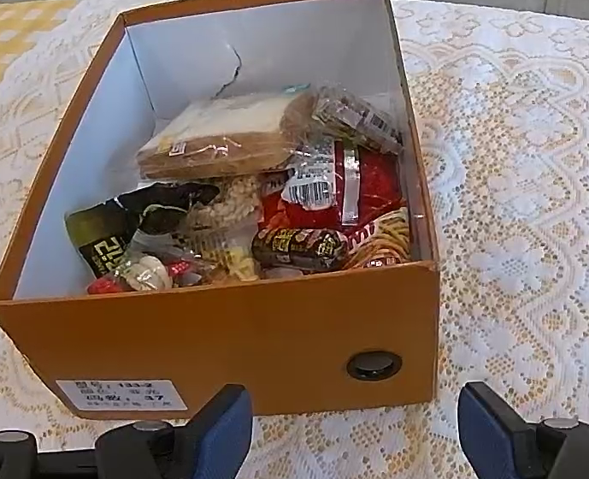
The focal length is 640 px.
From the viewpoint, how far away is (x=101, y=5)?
0.778 metres

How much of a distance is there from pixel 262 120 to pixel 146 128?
0.151m

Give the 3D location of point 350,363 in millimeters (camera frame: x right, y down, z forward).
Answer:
(26, 60, 303)

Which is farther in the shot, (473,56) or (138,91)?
(473,56)

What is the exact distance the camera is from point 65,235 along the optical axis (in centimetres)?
36.7

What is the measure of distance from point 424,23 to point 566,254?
327 millimetres

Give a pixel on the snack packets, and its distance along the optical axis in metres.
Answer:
(248, 208), 0.426 metres

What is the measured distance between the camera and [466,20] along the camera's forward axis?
1.994 ft

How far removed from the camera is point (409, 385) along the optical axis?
1.045 feet

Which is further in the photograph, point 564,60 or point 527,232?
point 564,60

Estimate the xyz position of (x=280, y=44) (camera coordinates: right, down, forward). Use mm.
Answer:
(-13, -155, 494)

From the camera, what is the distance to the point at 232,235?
413 mm

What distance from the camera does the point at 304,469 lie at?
0.321 metres

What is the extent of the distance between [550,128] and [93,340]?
1.237 feet

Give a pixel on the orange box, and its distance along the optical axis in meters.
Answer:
(222, 338), 0.287 meters

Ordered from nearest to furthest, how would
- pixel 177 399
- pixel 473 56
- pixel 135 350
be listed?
pixel 135 350 < pixel 177 399 < pixel 473 56

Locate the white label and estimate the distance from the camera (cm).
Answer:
[120,393], 32.9 cm

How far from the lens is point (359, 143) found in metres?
0.435

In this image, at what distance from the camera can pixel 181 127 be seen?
441mm

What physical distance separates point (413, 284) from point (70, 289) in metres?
0.211
